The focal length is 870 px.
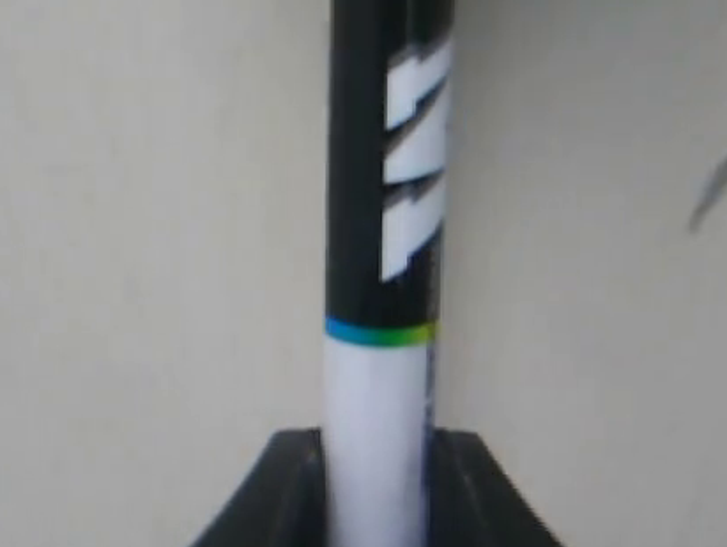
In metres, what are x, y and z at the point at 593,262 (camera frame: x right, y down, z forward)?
(0.035, -0.002, 0.133)

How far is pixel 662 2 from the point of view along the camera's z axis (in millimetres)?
112

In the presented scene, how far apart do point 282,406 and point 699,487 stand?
77 mm

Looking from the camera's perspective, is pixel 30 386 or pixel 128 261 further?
pixel 30 386

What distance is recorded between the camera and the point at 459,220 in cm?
13.8

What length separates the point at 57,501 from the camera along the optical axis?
0.215 meters

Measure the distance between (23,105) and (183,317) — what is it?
49 millimetres

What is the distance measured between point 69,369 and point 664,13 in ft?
0.458

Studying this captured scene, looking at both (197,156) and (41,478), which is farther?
(41,478)

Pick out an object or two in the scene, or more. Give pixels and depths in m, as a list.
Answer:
- marker [374, 411]: 0.103 m

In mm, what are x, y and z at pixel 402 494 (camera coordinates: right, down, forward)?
(5, 27, 106)

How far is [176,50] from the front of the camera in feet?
0.470

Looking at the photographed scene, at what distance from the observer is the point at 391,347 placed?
10.1cm

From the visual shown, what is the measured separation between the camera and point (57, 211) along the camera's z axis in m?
0.170

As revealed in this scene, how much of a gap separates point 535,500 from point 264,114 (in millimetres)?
84

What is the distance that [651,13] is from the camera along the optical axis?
0.114 metres

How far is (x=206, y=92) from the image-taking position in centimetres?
14.5

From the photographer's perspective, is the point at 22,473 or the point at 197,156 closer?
the point at 197,156
